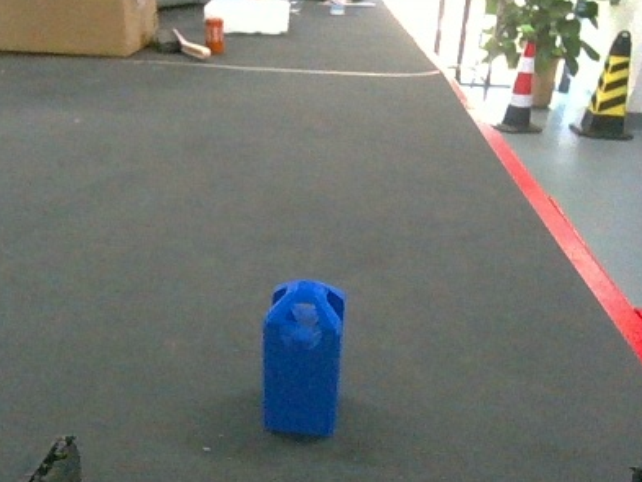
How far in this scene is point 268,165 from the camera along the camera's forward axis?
87.6cm

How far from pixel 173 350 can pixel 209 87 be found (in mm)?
882

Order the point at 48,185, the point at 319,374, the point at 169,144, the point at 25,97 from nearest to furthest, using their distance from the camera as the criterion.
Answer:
the point at 319,374
the point at 48,185
the point at 169,144
the point at 25,97

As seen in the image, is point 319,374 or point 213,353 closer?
point 319,374

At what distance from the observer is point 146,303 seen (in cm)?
54.4

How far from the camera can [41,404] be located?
0.42m

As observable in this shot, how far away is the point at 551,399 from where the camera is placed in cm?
45.1

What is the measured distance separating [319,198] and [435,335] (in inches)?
11.96

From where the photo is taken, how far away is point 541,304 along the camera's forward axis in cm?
57.3

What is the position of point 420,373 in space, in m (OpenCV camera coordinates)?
(0.072, 0.095, 0.469)

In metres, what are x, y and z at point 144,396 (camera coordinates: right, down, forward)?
(-0.118, 0.104, 0.430)

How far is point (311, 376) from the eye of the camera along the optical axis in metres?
0.38

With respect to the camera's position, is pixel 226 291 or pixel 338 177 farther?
pixel 338 177

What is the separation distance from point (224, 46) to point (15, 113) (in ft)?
2.40

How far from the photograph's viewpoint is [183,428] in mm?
402

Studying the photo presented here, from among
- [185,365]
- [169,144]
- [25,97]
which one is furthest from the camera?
[25,97]

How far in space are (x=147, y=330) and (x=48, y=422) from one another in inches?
8.19

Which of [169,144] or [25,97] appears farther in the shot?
[25,97]

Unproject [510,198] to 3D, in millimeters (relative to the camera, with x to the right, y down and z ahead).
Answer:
(228, -51, 797)

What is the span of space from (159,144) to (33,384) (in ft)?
1.83

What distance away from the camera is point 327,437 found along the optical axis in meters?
0.40

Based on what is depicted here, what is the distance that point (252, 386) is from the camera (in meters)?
0.44

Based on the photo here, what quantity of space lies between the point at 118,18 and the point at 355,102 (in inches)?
25.68
